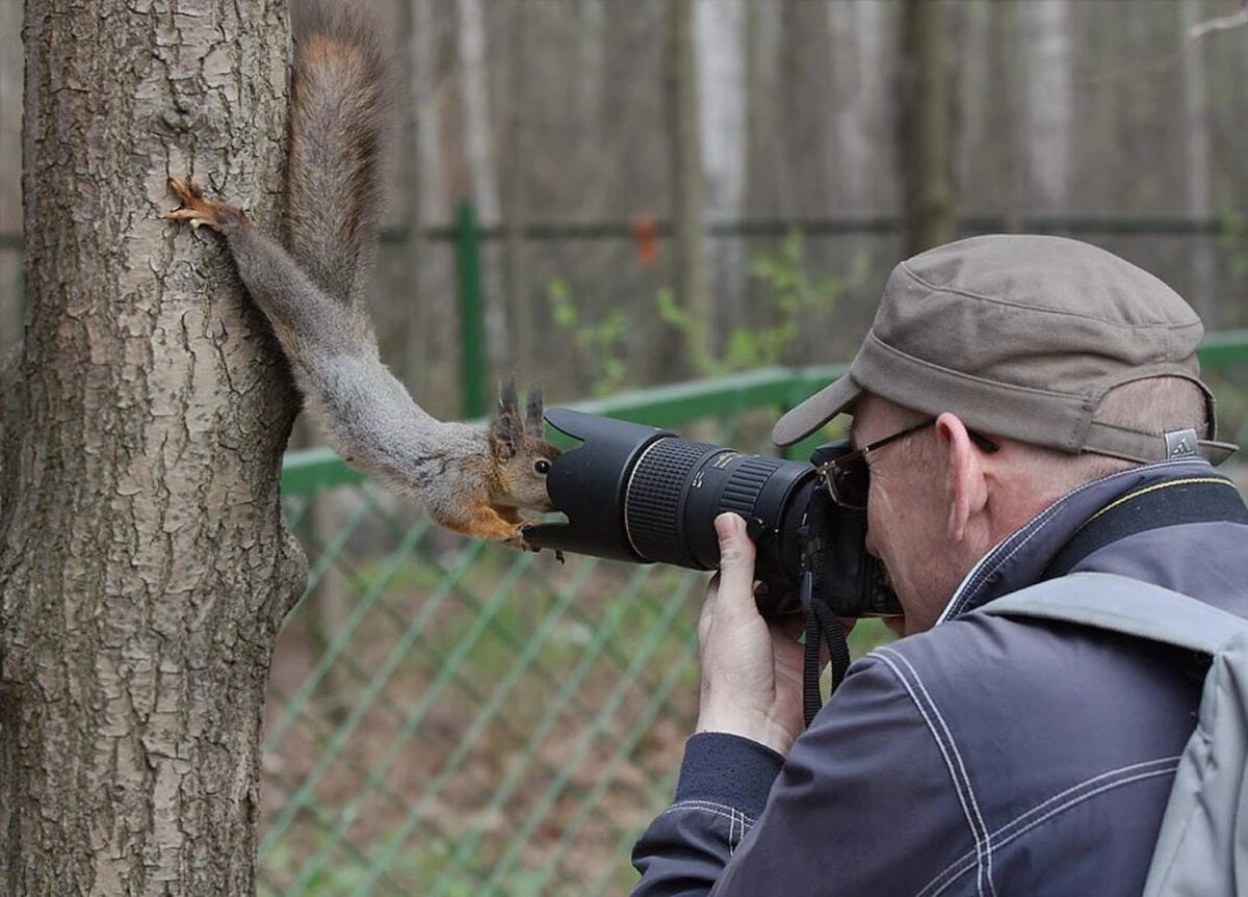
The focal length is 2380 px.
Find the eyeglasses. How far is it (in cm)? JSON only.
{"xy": [859, 471], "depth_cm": 149.3}
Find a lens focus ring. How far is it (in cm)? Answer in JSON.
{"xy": [660, 496], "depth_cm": 158.2}
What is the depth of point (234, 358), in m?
1.58
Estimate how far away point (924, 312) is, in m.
1.39
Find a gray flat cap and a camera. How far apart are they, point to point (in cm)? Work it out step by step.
Gray flat cap: at (1019, 343), depth ≈ 136.0 cm
Camera: at (689, 498), depth ≈ 156.9 cm
Difference in the image plane ≈ 20.5 cm
Depth difference = 156.9 - 136.0 = 20.9 cm
Total distance = √(difference in the image plane² + depth difference²) = √(20.5² + 20.9²) = 29.3 cm
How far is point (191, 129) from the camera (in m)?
1.54
